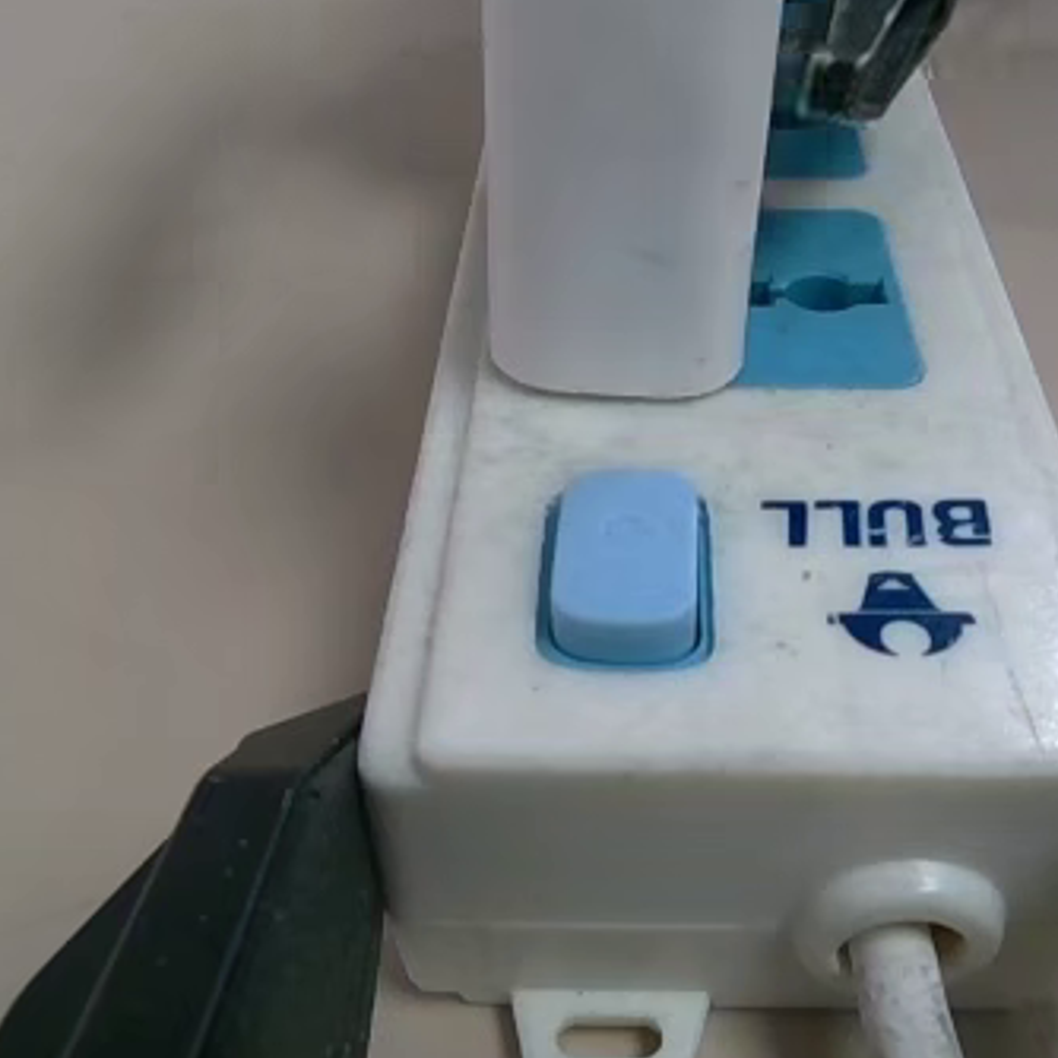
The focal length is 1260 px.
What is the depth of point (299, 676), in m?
0.130
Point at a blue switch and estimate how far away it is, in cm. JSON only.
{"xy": [625, 571], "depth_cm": 9.2}
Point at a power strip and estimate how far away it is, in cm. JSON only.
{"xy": [752, 685], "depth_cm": 8.9}
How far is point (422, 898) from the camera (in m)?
0.095
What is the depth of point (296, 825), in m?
0.077
